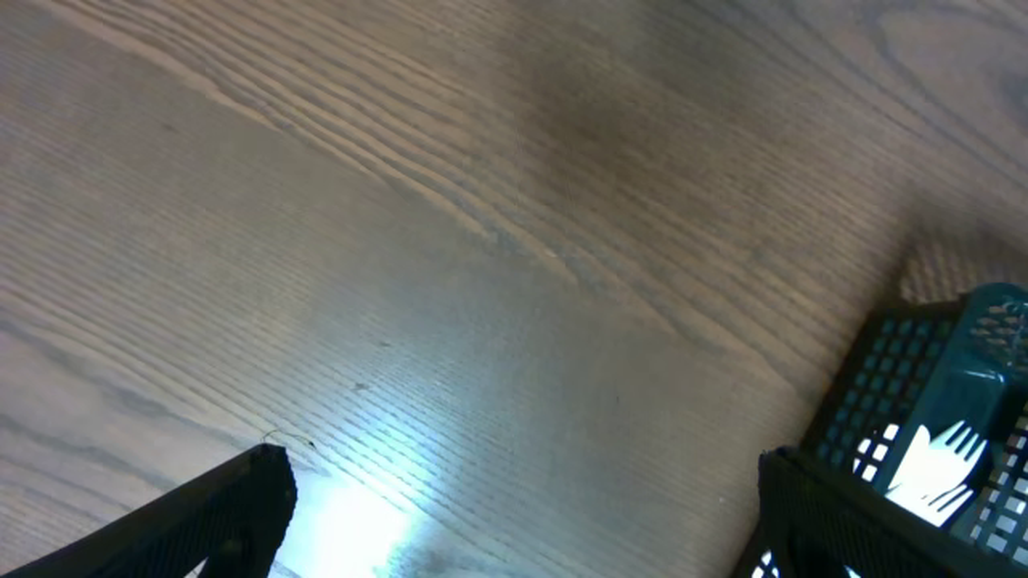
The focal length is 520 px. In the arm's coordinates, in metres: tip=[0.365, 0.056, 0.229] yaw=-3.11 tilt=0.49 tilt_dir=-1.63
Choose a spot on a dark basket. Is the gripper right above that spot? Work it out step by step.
Dark basket: at (934, 371)
Going straight down, the gripper lands at: (497, 354)
Gap right in the picture ~ 0.220 m
Gap up in the picture ~ 0.000 m
Picture right, in the arm's axes = (cos(yaw), sin(yaw)) = (cos(-3.11), sin(-3.11)) = (-1.000, -0.032)
Picture up, in the arm's axes = (-sin(yaw), cos(yaw)) = (0.032, -1.000)
Move = gap right * picture right + gap up * picture up = 0.220 * (-1.000, -0.032) + 0.000 * (0.032, -1.000) = (-0.220, -0.007) m
Target = tip + move = (0.365, 0.056) + (-0.220, -0.007) = (0.145, 0.049) m
Length of the move = sqrt((-0.220)**2 + (-0.007)**2) = 0.220 m
Lined up (within 0.02 m)? 0.220 >= 0.02, so no
